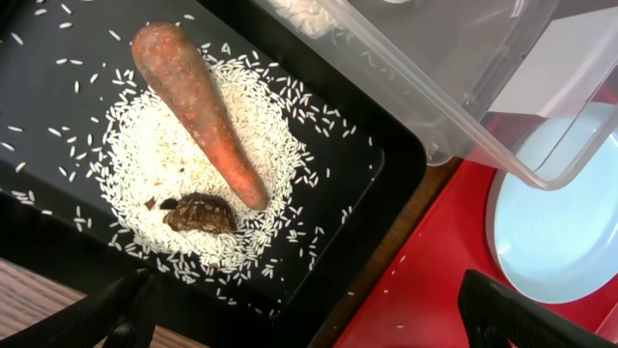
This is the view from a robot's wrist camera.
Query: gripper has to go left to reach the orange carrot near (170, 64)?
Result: Yep
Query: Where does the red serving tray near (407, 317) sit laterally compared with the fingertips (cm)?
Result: Right 8.6cm
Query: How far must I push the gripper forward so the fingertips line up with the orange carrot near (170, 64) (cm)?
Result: 10.3cm
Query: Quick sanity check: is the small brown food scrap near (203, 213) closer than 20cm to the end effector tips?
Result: Yep
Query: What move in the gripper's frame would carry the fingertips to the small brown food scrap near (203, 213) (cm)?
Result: Left 6.7cm, down 3.6cm, forward 9.6cm
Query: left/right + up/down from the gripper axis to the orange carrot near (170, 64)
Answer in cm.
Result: Left 7.3cm, up 5.2cm
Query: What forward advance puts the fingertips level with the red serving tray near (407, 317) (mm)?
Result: 122mm
